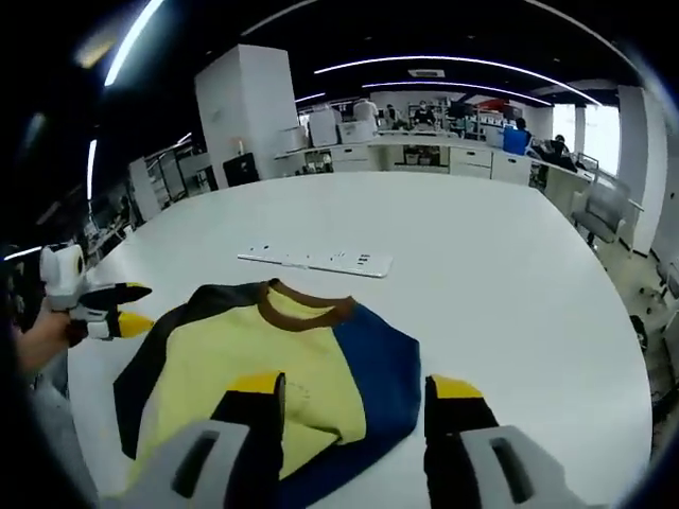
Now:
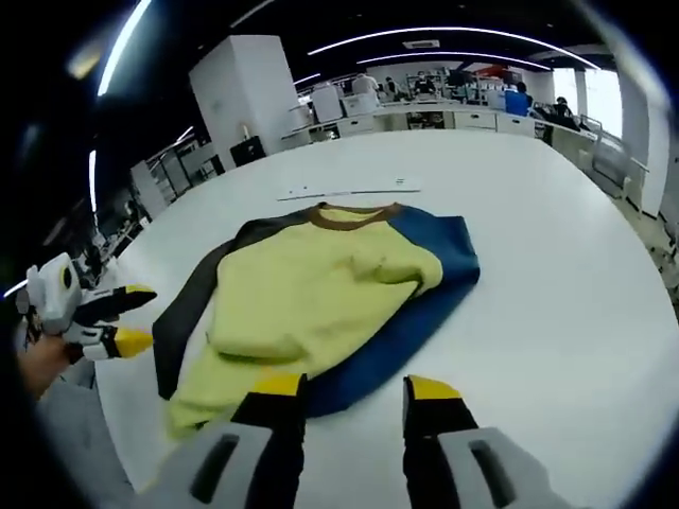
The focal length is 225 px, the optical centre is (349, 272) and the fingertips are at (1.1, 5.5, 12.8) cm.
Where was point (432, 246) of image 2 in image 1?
[367, 388]
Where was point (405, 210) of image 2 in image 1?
[358, 312]
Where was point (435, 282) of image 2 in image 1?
[357, 438]
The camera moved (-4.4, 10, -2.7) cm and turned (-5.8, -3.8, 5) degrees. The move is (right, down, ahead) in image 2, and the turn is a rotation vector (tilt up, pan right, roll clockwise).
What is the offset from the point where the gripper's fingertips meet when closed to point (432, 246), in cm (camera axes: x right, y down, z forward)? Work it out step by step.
In image 1: (367, 388)
Lens distortion: too large to triangulate
Depth by eye ≈ 21.5 cm
Right of the camera ≈ 8.3 cm
Down from the camera ≈ -2.6 cm
Offset = (right, down, depth) − fingertips = (8.3, -2.6, 21.5) − (1.1, 5.5, 12.8) = (7.2, -8.1, 8.7) cm
Is that point where the fingertips would close? no
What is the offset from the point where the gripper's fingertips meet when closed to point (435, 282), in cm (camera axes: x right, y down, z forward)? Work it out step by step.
In image 1: (357, 438)
Lens distortion: too large to triangulate
Depth by eye ≈ 17.3 cm
Right of the camera ≈ 6.9 cm
Down from the camera ≈ 0.8 cm
Offset = (right, down, depth) − fingertips = (6.9, 0.8, 17.3) − (1.1, 5.5, 12.8) = (5.8, -4.7, 4.5) cm
Is that point where the fingertips would close? no
